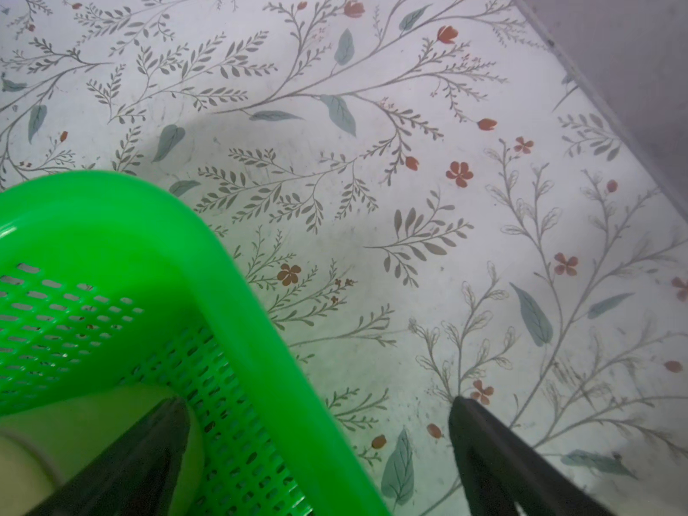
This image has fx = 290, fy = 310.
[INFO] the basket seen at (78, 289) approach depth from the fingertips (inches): 1.7
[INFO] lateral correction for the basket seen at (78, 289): left
